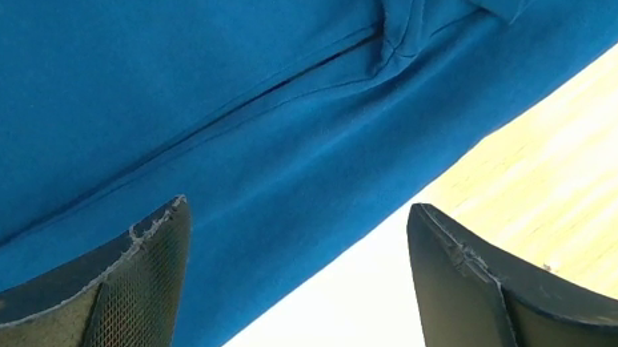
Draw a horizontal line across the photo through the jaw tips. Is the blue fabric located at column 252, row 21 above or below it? above
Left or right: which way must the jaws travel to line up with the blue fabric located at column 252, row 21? left
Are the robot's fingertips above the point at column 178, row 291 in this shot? yes
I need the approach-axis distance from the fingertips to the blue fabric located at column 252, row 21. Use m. about 0.103 metres
